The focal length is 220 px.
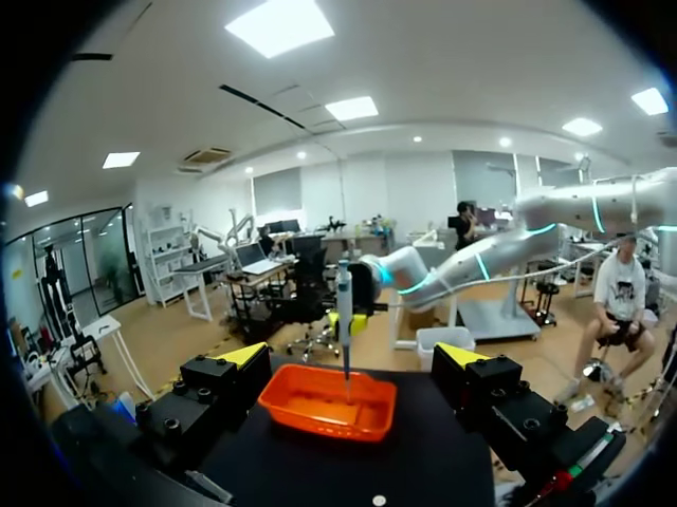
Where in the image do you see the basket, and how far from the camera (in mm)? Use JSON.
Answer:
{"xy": [318, 419], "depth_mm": 362}

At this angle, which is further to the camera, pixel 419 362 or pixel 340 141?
pixel 340 141

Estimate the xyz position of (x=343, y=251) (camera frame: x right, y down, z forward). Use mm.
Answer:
(-108, -220, 4045)

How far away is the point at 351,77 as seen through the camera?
169.4 cm

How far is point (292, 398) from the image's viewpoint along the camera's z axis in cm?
51.3

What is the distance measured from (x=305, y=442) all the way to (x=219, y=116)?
3054mm

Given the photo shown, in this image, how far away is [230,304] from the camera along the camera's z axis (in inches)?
118.73

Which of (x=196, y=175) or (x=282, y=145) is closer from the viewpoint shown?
(x=282, y=145)

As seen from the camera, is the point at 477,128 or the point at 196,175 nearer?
the point at 477,128

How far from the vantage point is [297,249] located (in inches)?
171.99

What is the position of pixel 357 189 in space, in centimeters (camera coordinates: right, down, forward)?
(17.9, -172.8, 500.6)

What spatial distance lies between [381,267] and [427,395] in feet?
1.214

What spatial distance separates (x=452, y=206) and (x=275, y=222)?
4.481 m

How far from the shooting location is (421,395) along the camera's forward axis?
1.609ft

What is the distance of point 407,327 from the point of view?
224.7cm

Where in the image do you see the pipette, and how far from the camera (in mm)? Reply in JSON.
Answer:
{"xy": [345, 307], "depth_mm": 349}

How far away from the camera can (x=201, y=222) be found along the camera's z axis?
436.6cm

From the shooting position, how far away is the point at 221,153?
324.3 cm

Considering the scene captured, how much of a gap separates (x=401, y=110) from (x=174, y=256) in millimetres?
4911
